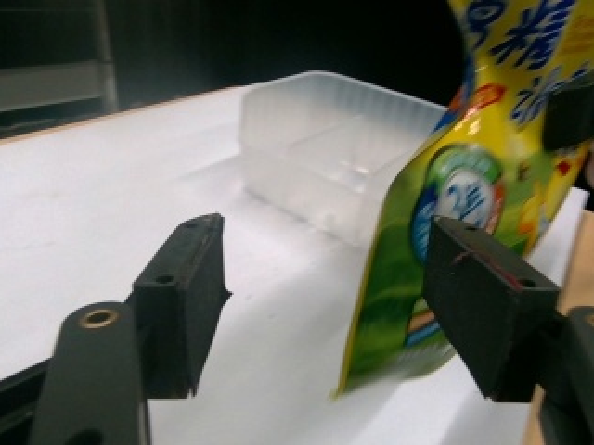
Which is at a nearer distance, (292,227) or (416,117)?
(292,227)

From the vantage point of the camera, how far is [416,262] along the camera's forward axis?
129mm

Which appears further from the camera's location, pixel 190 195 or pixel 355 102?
pixel 355 102

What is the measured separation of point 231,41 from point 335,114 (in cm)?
140.0

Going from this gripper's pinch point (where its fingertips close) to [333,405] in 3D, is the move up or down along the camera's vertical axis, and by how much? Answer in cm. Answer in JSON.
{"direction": "down", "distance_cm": 9.1}

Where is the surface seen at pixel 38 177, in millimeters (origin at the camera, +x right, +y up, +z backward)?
(-237, 42, -360)

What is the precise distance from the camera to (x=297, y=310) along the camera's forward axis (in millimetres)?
270

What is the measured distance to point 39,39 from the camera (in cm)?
142.3

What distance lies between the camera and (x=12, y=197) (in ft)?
1.086

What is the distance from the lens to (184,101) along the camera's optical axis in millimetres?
567

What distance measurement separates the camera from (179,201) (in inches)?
14.12

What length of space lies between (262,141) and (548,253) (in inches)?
11.19

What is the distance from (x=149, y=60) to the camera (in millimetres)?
1806

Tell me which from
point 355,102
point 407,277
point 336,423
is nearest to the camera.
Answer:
point 407,277

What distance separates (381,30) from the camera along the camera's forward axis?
118.7cm

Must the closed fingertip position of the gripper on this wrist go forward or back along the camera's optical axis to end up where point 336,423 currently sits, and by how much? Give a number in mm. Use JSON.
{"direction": "forward", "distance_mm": 96}

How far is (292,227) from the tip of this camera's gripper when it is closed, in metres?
0.236

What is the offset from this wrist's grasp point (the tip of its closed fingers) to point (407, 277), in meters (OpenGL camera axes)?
(0.029, -0.010, -0.016)

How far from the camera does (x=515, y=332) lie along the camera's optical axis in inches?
2.70

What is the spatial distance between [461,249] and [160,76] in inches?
80.28

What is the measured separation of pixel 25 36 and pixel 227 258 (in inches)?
61.91

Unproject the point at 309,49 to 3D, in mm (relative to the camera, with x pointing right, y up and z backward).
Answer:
(41, 601, -1393)

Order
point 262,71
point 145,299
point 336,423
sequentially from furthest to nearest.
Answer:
1. point 262,71
2. point 336,423
3. point 145,299

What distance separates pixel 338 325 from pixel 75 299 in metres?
0.170

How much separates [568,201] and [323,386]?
1.307ft

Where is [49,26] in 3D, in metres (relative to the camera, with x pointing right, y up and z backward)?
(-0.893, 0.706, -1.417)

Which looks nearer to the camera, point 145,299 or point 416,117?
point 145,299
